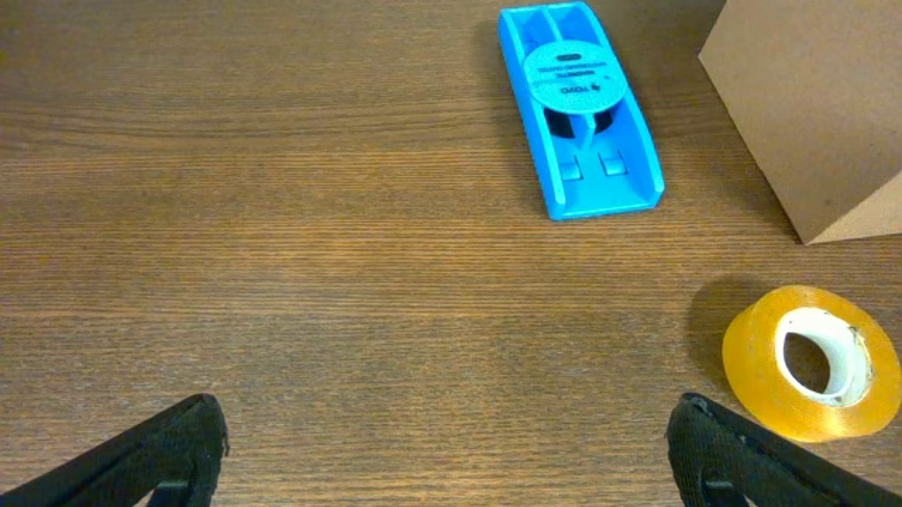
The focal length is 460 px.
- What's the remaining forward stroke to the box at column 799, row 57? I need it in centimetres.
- 14 cm
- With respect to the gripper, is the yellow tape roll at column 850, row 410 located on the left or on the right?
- Right
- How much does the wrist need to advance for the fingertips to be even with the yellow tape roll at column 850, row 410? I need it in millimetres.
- 49 mm
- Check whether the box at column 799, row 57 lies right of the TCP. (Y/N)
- Y
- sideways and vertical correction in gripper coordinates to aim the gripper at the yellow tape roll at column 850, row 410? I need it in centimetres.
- Right: 14 cm and down: 5 cm
